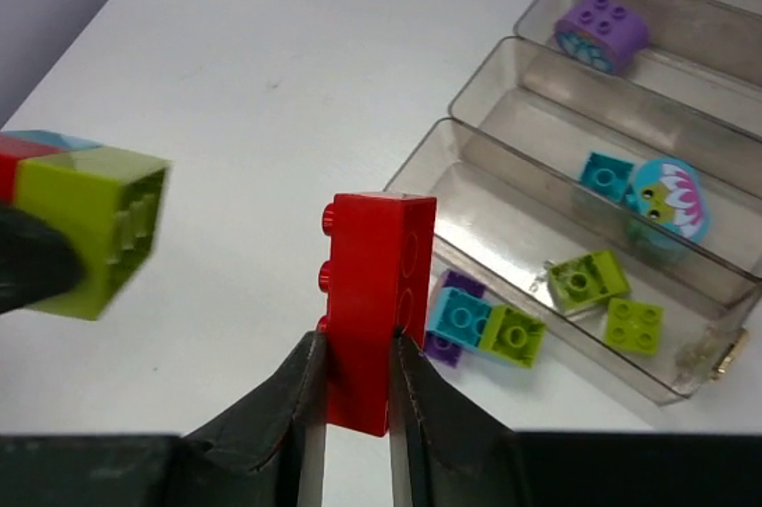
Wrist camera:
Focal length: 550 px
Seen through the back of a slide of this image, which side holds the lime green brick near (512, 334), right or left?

left

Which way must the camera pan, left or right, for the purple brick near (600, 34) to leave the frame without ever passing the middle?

left

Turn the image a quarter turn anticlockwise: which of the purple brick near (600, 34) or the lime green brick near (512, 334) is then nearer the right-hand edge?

the lime green brick

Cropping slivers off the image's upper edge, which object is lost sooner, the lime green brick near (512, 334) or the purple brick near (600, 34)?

the purple brick

